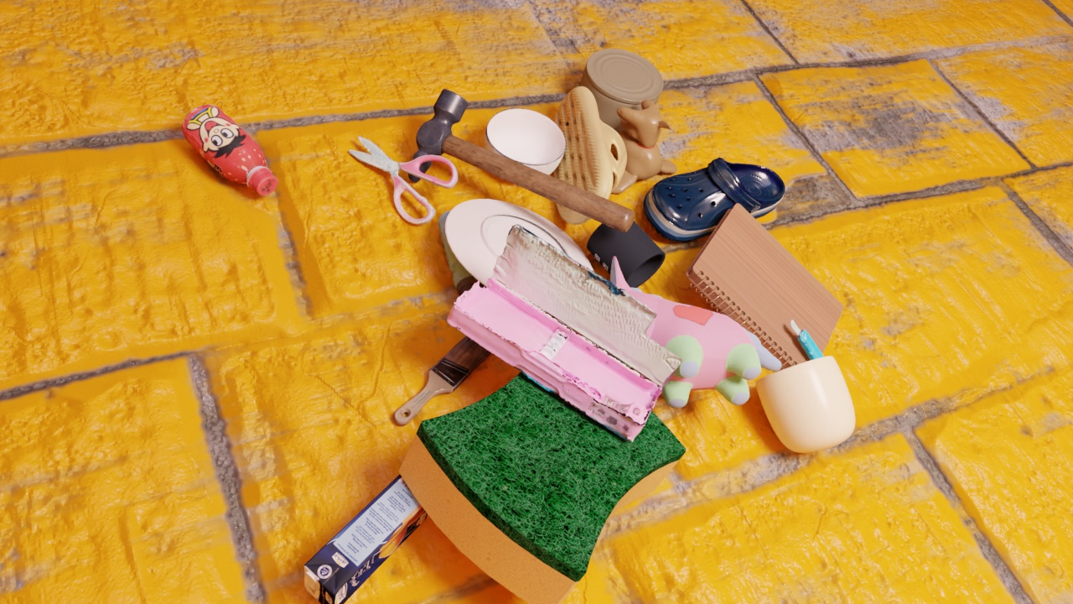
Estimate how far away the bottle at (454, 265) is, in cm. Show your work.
Edge pixels: (439, 218), (468, 290)
True size: about 9.7 cm
Size in pixels = sqrt((468 - 439)^2 + (290 - 218)^2) = 78 px
Focal length: about 770 px
Distance = focal length * true size / size in pixels = 770 * 9.7 / 78 = 95.8 cm
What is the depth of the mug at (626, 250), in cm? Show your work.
Edge pixels: (599, 225), (650, 277)
True size: about 9.7 cm
Size in pixels = sqrt((650 - 599)^2 + (277 - 225)^2) = 73 px
Distance = focal length * true size / size in pixels = 770 * 9.7 / 73 = 102.3 cm
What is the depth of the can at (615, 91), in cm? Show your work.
Edge pixels: (595, 52), (639, 107)
True size: about 11.1 cm
Size in pixels = sqrt((639 - 595)^2 + (107 - 52)^2) = 70 px
Distance = focal length * true size / size in pixels = 770 * 11.1 / 70 = 122.1 cm
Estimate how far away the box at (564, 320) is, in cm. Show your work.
Edge pixels: (461, 293), (650, 415)
True size: about 22.9 cm
Size in pixels = sqrt((650 - 461)^2 + (415 - 293)^2) = 225 px
Distance = focal length * true size / size in pixels = 770 * 22.9 / 225 = 78.4 cm
